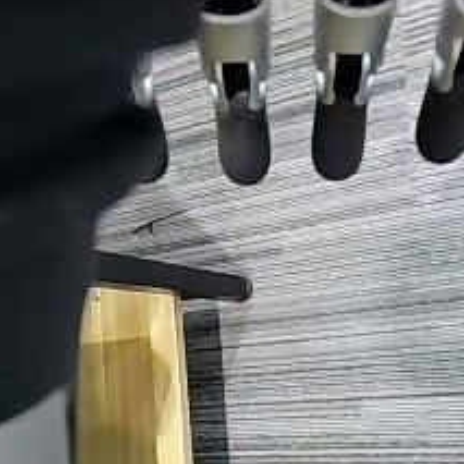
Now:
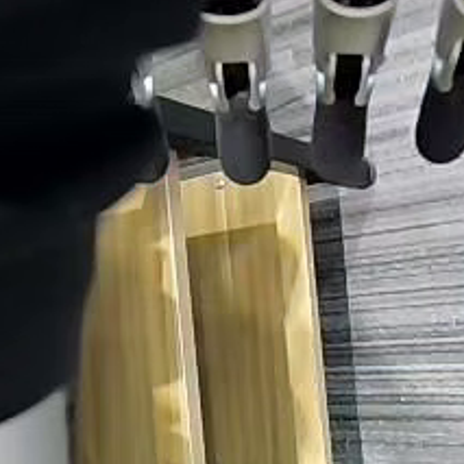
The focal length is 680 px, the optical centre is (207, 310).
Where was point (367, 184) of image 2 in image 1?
[244, 297]
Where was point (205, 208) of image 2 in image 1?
hidden
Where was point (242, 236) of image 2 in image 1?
[117, 348]
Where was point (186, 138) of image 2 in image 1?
hidden
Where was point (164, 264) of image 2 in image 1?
hidden
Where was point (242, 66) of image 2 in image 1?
on the gripper
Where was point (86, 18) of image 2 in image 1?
on the gripper
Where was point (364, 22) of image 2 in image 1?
on the gripper
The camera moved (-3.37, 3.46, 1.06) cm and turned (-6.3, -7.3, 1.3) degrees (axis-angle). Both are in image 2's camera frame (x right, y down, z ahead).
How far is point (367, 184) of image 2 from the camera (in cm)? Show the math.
Match in image 1: (244, 297)
Lens distortion: small
Without the rotation = (244, 297) rotated by (6.3, 7.3, -1.3) degrees = (332, 219)
Disparity in x = 332 - 367 = -35 px
Pixels from centre = 332 - 207 = 125 px
Depth = (focal length · move right - pixels from centre · move ahead) / disparity = (680 · (-3.37) - 125 · 1.06) / (-35) = (-2291.6 - 132.5) / (-35) = -2424.1 / (-35) = 69.3 cm
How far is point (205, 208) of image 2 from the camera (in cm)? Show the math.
Match in image 1: hidden, so can't triangulate
Estimated depth ≈ 65.0 cm
